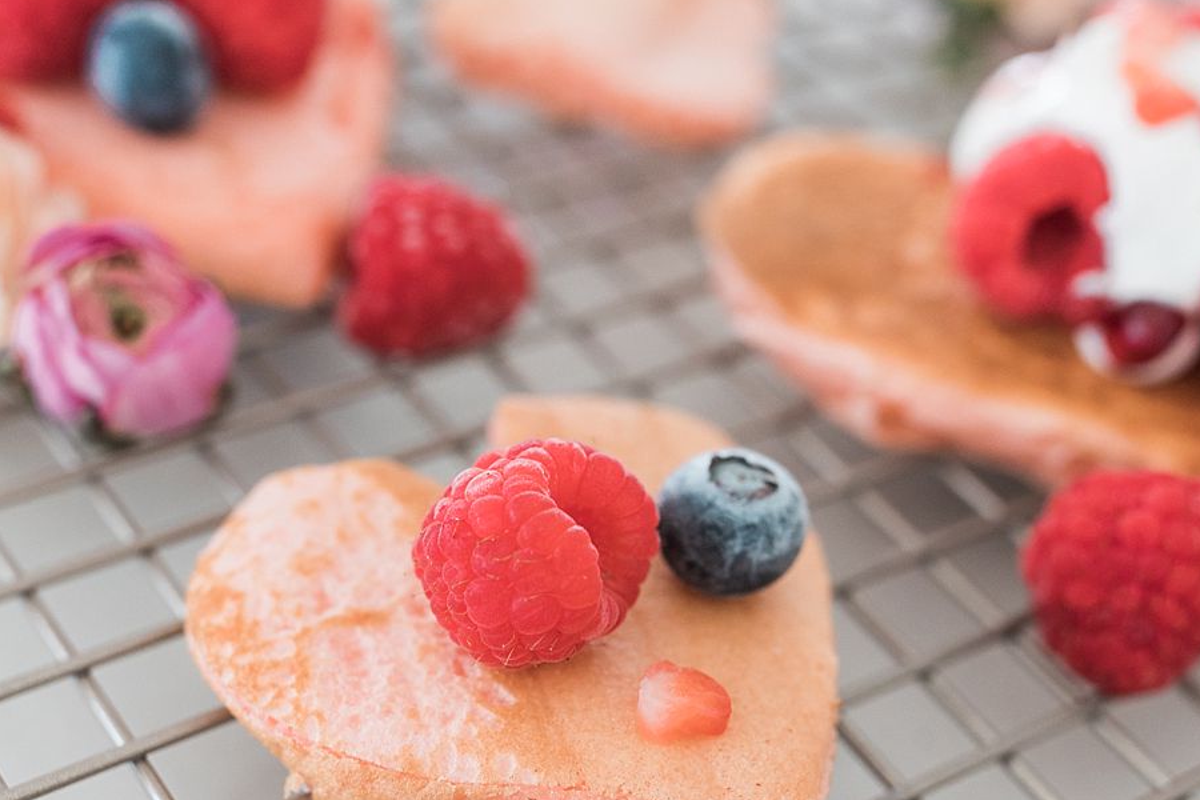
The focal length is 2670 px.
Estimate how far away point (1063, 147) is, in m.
0.31
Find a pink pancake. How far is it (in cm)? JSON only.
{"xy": [535, 727], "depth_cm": 25.6}
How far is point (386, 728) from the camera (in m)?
0.26
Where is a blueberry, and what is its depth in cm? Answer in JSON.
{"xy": [731, 522], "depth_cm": 26.3}
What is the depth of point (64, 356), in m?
0.29
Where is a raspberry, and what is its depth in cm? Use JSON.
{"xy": [535, 551], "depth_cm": 24.8}
